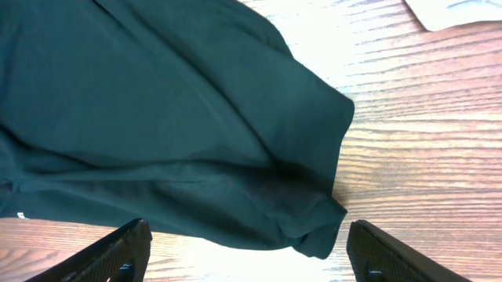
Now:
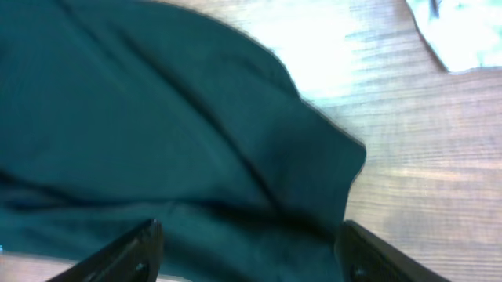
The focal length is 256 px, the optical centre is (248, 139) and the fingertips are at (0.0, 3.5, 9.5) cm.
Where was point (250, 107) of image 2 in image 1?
[249, 70]
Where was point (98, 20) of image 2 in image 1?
out of view
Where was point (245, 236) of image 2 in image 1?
[246, 188]
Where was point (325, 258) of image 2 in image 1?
[321, 203]
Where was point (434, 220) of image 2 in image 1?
[418, 169]
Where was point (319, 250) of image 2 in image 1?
[314, 197]
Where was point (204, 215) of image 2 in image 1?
[209, 173]
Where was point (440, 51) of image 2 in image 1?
[419, 11]
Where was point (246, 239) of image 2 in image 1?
[248, 191]
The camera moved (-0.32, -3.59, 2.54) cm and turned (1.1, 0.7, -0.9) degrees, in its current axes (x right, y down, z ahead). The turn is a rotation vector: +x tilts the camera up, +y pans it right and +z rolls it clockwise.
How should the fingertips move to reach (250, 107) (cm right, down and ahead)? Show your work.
In image 1: (249, 70)
Lens distortion: small
Corrected for the turn = (249, 70) rotated by (-1.1, -0.7, 0.9) degrees = (247, 75)
Shift in y = 75 - 107 = -32 px
Pixels from centre = 75 - 139 = -64 px
Depth = (focal length * move down - pixels from centre * move ahead) / shift = (256 * (-3.59) - (-64) * 2.54) / (-32) = (-919.04 - (-162.56)) / (-32) = -756.48 / (-32) = 23.6 cm
Right of the camera = (x - centre x) * depth / focal length = (250 - 248) * 23.6 / 256 = 0.2 cm
Down from the camera = (y - centre y) * depth / focal length = (107 - 139) * 23.6 / 256 = -3.0 cm
From the fingertips = (right, down, depth) - fingertips = (0.2, -3.0, 23.6) - (0.0, 3.5, 9.5) = (0.2, -6.5, 14.1) cm
Between the fingers? no
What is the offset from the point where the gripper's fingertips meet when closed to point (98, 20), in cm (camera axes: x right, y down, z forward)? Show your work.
In image 1: out of view, so can't triangulate
Depth by eye: about 25.3 cm
Right of the camera: about -15.1 cm
Down from the camera: about -12.0 cm
From the fingertips = (right, down, depth) - fingertips = (-15.1, -12.0, 25.3) - (0.0, 3.5, 9.5) = (-15.1, -15.5, 15.8) cm
Between the fingers? no
